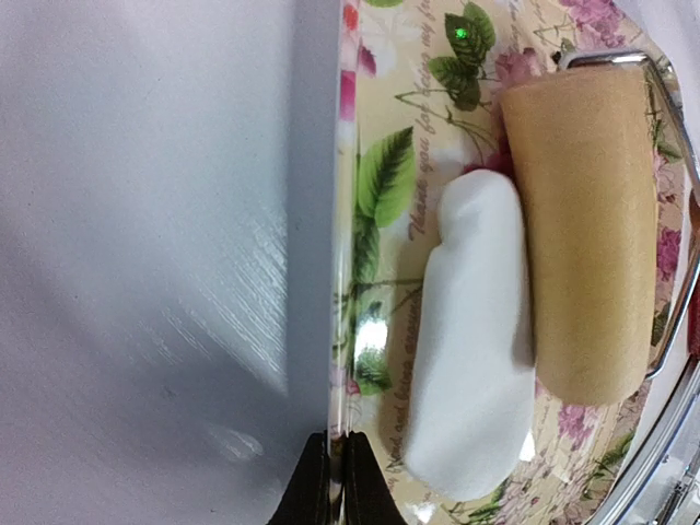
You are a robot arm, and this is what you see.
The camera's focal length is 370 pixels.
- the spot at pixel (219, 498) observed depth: 3 in
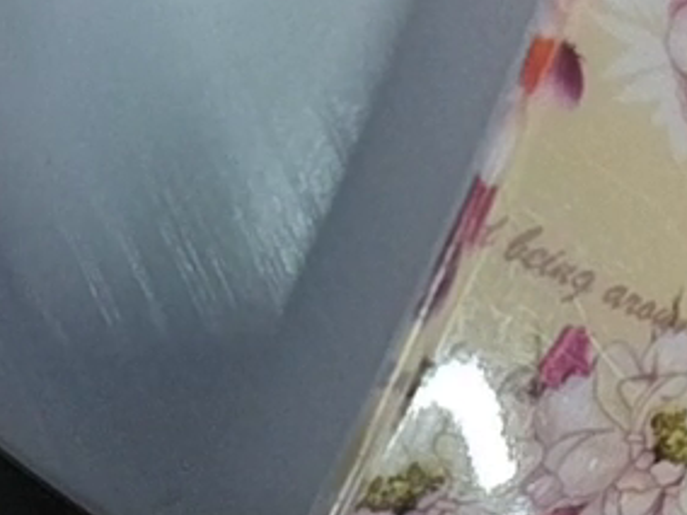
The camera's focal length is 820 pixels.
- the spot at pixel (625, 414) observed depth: 4 in
